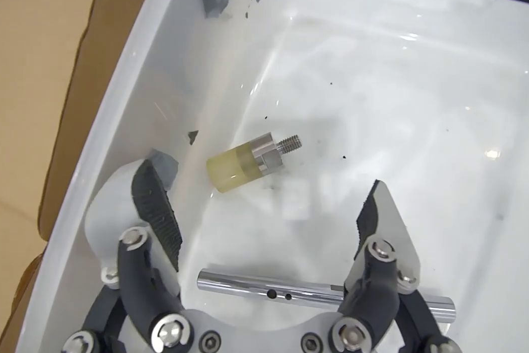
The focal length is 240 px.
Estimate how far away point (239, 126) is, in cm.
17.3
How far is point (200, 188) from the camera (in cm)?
16.4
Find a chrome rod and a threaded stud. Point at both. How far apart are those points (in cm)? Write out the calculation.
Chrome rod: at (271, 289), depth ≈ 15.3 cm
Threaded stud: at (246, 160), depth ≈ 15.4 cm
Gap across the image ≈ 8.3 cm
Depth gap = 15.4 - 15.3 = 0.1 cm
Distance = √(gap across the image² + depth gap²) = √(8.3² + 0.1²) = 8.3 cm
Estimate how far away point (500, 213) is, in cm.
13.4
